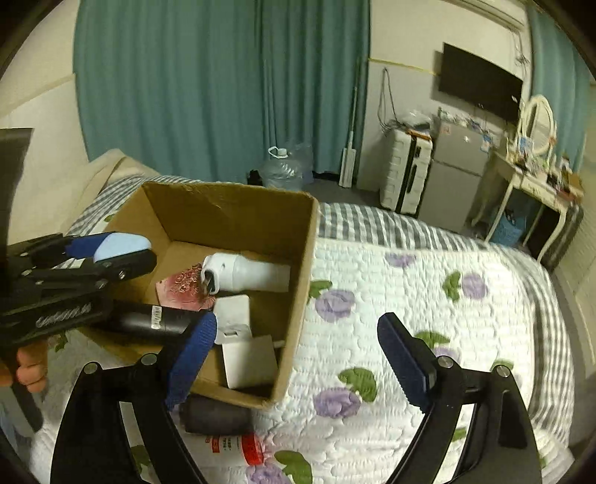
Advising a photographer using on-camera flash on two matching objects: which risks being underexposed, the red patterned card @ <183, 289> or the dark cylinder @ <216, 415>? the red patterned card
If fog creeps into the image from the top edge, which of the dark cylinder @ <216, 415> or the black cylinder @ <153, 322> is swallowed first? the black cylinder
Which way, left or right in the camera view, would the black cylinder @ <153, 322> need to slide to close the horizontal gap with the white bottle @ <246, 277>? right
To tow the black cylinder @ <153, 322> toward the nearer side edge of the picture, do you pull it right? no
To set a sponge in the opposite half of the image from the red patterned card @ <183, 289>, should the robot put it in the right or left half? right
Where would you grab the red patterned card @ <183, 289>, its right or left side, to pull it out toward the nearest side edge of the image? left
